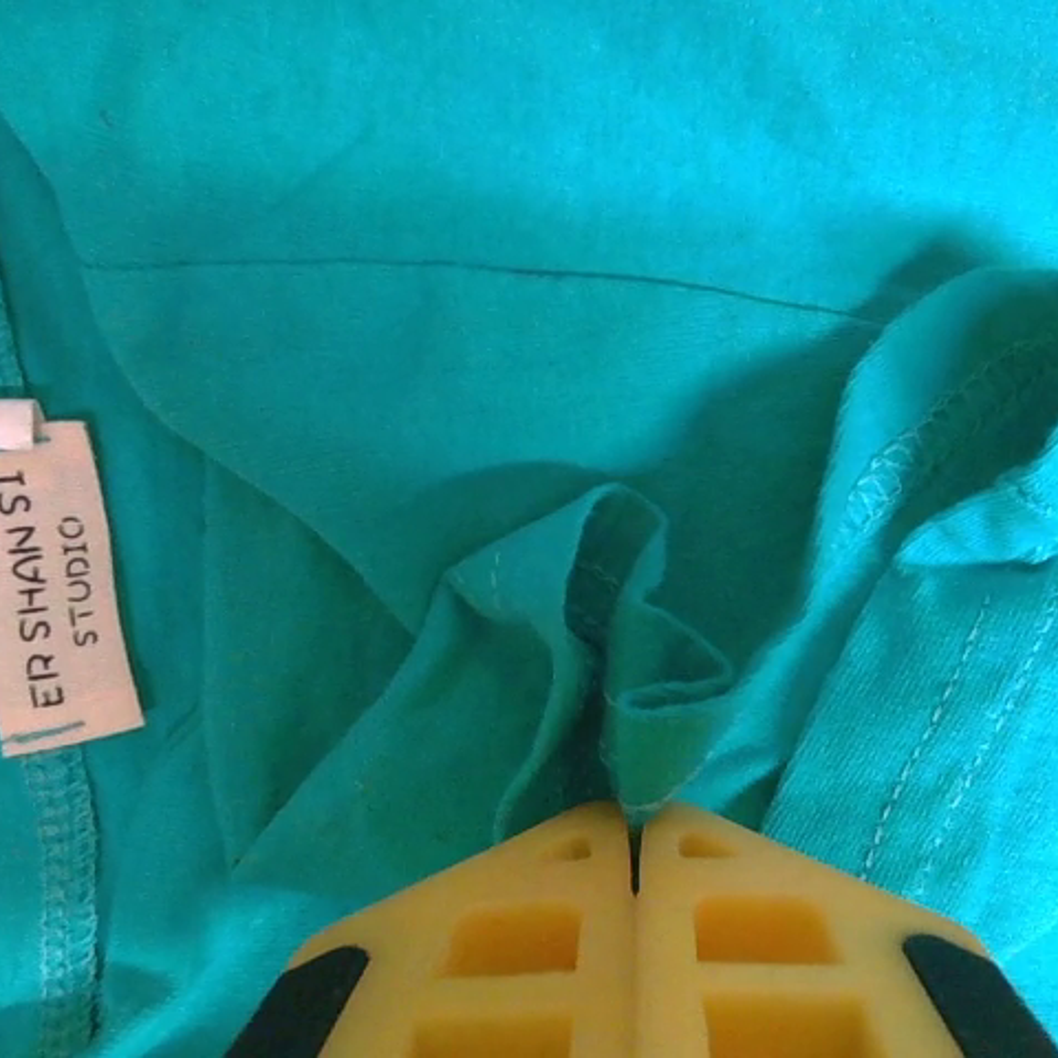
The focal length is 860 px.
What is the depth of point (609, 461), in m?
0.11
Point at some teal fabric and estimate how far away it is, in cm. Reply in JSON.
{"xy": [765, 413], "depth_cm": 11.3}
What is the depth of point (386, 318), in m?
0.11
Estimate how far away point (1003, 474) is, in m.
0.11
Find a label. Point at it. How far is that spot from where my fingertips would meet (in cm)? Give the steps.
Where the fingertips would meet: pixel (634, 844), depth: about 9.4 cm
Label: pixel (29, 516), depth: about 10.2 cm
Ahead = object depth - fingertip depth = 10.2 - 9.4 = 0.8 cm
Right of the fingertips: about -7.2 cm
Down from the fingertips: about -3.6 cm
Total distance = sqrt(ahead^2 + right^2 + down^2) = sqrt(0.8^2 + (-7.2)^2 + (-3.6)^2) = 8.1 cm
